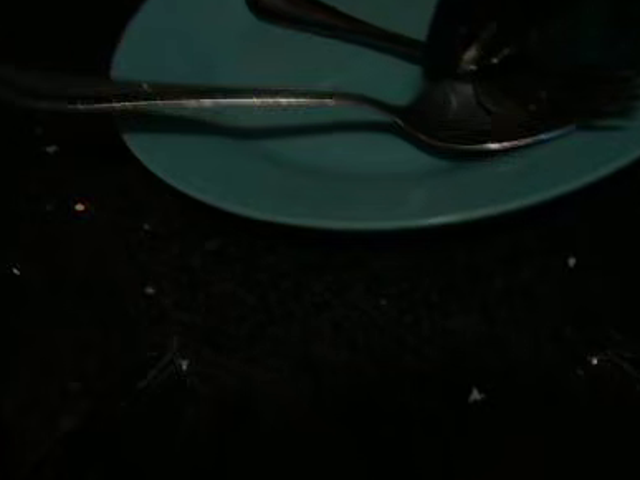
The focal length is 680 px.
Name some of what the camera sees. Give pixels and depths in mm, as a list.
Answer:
- plate [399, 169]: 192 mm

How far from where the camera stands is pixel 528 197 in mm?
164

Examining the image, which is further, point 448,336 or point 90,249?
point 90,249

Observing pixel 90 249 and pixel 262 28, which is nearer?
pixel 90 249

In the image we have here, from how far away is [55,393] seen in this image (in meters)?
0.171

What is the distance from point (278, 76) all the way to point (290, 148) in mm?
45

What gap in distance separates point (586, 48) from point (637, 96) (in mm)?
28

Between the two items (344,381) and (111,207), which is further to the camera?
(111,207)

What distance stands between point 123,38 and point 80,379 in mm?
135

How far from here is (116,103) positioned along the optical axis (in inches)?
8.69

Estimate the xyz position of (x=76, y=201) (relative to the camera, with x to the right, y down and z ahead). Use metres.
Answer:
(-0.079, -0.012, 0.220)

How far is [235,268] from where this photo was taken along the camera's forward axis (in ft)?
0.607

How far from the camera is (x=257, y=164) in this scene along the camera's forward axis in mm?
199

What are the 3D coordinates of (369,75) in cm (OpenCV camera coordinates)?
(1.7, -5.5, 22.8)

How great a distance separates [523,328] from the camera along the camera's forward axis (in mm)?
156

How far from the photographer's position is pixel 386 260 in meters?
0.175

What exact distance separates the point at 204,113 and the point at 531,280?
0.118m

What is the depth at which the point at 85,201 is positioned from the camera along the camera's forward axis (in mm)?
219
